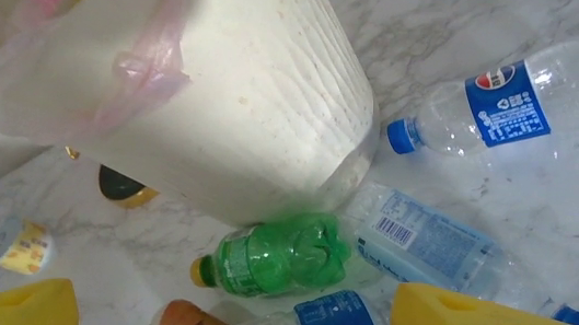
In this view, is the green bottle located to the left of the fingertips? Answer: no
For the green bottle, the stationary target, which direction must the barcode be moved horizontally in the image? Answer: left
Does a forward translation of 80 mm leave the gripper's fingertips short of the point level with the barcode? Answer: yes
